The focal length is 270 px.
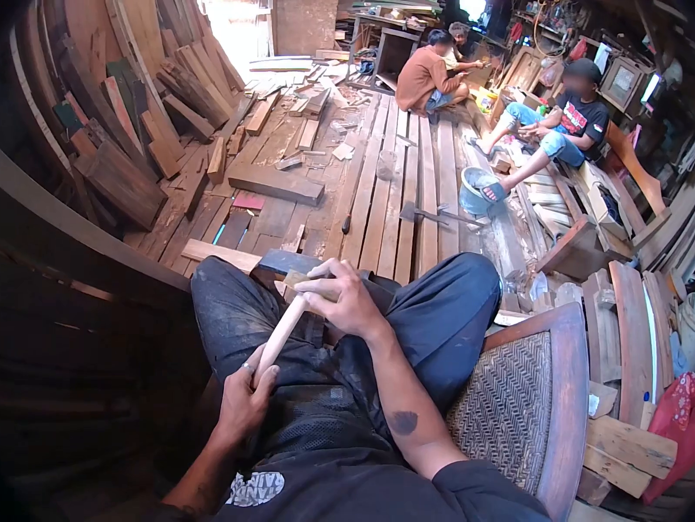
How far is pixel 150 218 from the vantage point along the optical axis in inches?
50.17

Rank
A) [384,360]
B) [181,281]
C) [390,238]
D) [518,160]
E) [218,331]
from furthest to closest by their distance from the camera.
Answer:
[518,160] > [390,238] > [181,281] > [218,331] > [384,360]

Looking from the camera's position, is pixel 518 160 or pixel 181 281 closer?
pixel 181 281

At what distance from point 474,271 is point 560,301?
2.590ft

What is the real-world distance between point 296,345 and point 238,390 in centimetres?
19.1

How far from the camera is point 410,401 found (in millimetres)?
363

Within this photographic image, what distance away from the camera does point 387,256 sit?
1.166 meters

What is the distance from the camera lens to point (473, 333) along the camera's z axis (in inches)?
15.94

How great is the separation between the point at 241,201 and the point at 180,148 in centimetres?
76.9

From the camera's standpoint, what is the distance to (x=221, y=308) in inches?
20.84

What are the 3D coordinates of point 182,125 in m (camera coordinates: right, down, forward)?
(-1.535, -1.238, 1.888)

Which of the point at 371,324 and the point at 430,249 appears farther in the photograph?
the point at 430,249

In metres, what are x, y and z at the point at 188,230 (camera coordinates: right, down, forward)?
(-0.895, -0.168, 1.305)

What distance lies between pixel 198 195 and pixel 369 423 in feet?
4.982

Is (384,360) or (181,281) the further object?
(181,281)

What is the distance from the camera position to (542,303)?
1068mm

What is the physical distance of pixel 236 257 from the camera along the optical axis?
1183 millimetres

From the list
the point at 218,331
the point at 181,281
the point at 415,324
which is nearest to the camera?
the point at 415,324

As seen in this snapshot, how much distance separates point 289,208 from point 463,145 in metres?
1.637

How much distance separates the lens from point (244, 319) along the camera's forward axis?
52.1 cm

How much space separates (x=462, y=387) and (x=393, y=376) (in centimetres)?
15.6

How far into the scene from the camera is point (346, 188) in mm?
1371

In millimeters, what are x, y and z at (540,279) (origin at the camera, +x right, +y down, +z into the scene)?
(1174, 115, 1316)
